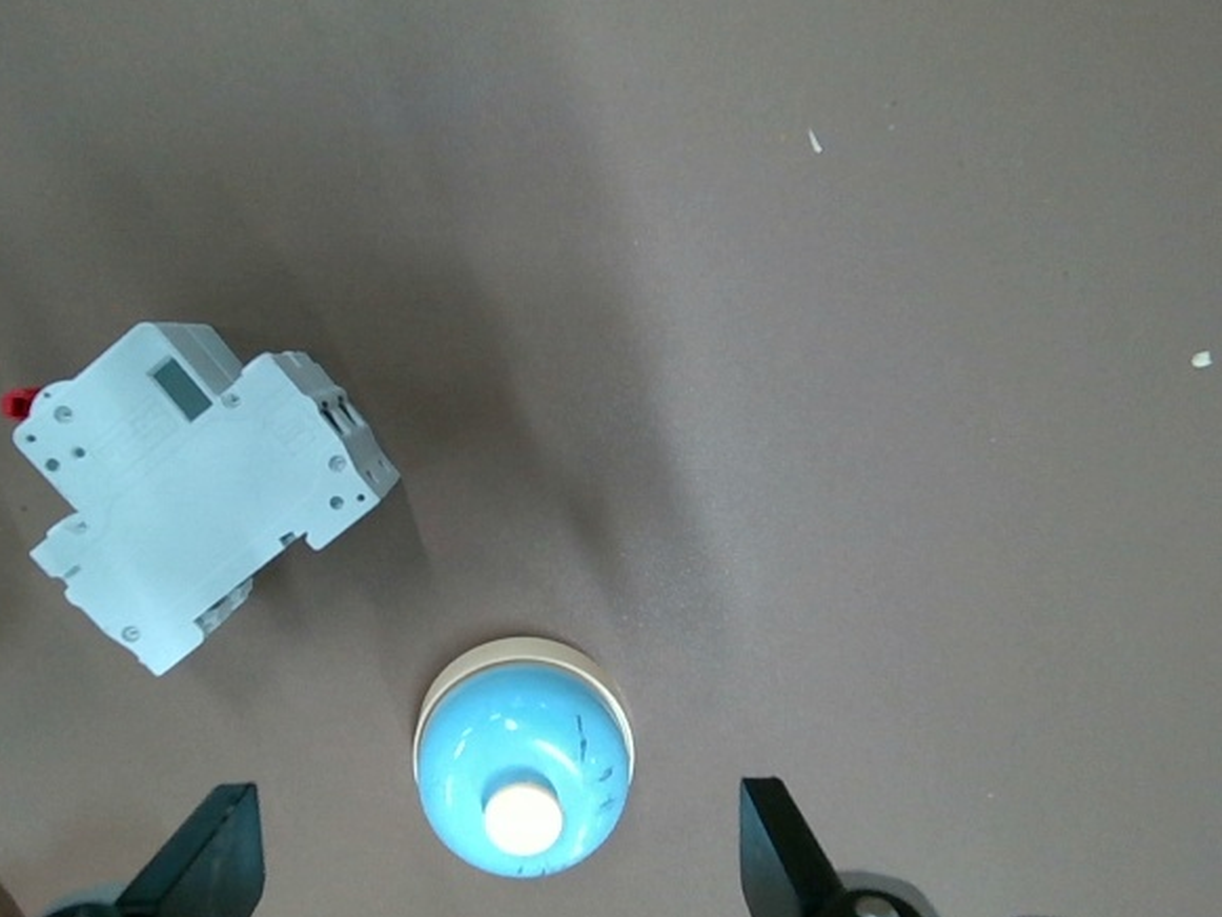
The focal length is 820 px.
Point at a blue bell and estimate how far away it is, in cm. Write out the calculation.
Position in the image: (522, 751)
Opposite edges: (523, 636), (523, 878)
Apparent span = 878 - 636 = 242 px
True span ≈ 6.4 cm
Depth = focal length × true span / apparent span = 820 × 6.4 / 242 = 21.7 cm
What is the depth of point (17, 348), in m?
0.217
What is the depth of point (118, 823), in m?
0.244
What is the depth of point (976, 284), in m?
0.222
